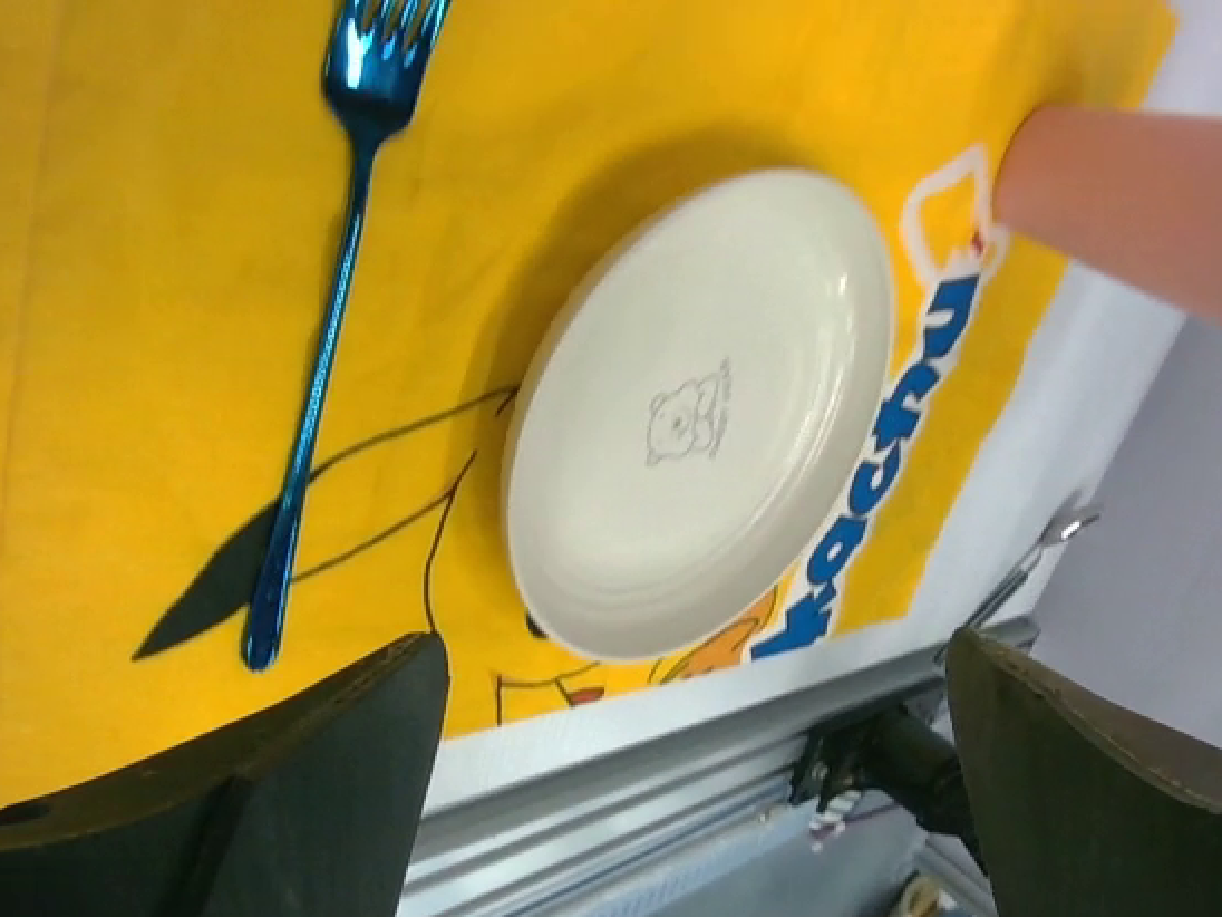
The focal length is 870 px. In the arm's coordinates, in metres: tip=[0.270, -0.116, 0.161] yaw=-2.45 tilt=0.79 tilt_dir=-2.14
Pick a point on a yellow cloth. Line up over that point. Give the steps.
Yellow cloth: pixel (157, 166)
Going straight down, the gripper lands at: (323, 375)
Error right in the image ≈ -0.022 m
Error up in the image ≈ 0.058 m
Image right, in the arm's axes = (cos(yaw), sin(yaw)) = (cos(-2.45), sin(-2.45)) = (-0.770, -0.638)
Image up, in the arm's axes = (-sin(yaw), cos(yaw)) = (0.638, -0.770)
Move = error right · image right + error up · image up = -0.022 · (-0.770, -0.638) + 0.058 · (0.638, -0.770) = (0.054, -0.031) m
Target = tip + move = (0.270, -0.116) + (0.054, -0.031) = (0.324, -0.147) m
Length of the move = √(0.054² + (-0.031)²) = 0.062 m
Lined up already (within 0.02 m)? 0.062 ≥ 0.02, so no
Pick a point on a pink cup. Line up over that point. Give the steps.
Pink cup: pixel (1198, 210)
Going straight down, the gripper lands at: (323, 375)
Error right in the image ≈ 0.335 m
Error up in the image ≈ -0.008 m, ignoring height (the point only appears above the landing spot because of the viewpoint)
Image right, in the arm's axes = (cos(yaw), sin(yaw)) = (cos(-2.45), sin(-2.45)) = (-0.770, -0.638)
Image up, in the arm's axes = (-sin(yaw), cos(yaw)) = (0.638, -0.770)
Move = error right · image right + error up · image up = 0.335 · (-0.770, -0.638) + (-0.008) · (0.638, -0.770) = (-0.263, -0.208) m
Target = tip + move = (0.270, -0.116) + (-0.263, -0.208) = (0.007, -0.324) m
Length of the move = √((-0.263)² + (-0.208)²) = 0.335 m
Lined up already (within 0.02 m)? 0.335 ≥ 0.02, so no
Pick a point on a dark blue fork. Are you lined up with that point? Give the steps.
Dark blue fork: pixel (380, 45)
Going straight down, the gripper lands at: (323, 375)
Error right in the image ≈ 0.033 m
Error up in the image ≈ 0.075 m
Image right, in the arm's axes = (cos(yaw), sin(yaw)) = (cos(-2.45), sin(-2.45)) = (-0.770, -0.638)
Image up, in the arm's axes = (-sin(yaw), cos(yaw)) = (0.638, -0.770)
Move = error right · image right + error up · image up = 0.033 · (-0.770, -0.638) + 0.075 · (0.638, -0.770) = (0.022, -0.079) m
Target = tip + move = (0.270, -0.116) + (0.022, -0.079) = (0.292, -0.195) m
Length of the move = √(0.022² + (-0.079)²) = 0.082 m
Lined up (within 0.02 m)? 0.082 ≥ 0.02, so no
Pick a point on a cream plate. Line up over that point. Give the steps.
Cream plate: pixel (699, 402)
Going straight down, the gripper lands at: (323, 375)
Error right in the image ≈ 0.139 m
Error up in the image ≈ -0.062 m
Image right, in the arm's axes = (cos(yaw), sin(yaw)) = (cos(-2.45), sin(-2.45)) = (-0.770, -0.638)
Image up, in the arm's axes = (-sin(yaw), cos(yaw)) = (0.638, -0.770)
Move = error right · image right + error up · image up = 0.139 · (-0.770, -0.638) + (-0.062) · (0.638, -0.770) = (-0.147, -0.041) m
Target = tip + move = (0.270, -0.116) + (-0.147, -0.041) = (0.123, -0.157) m
Length of the move = √((-0.147)² + (-0.041)²) = 0.153 m
Lined up already (within 0.02 m)? 0.153 ≥ 0.02, so no
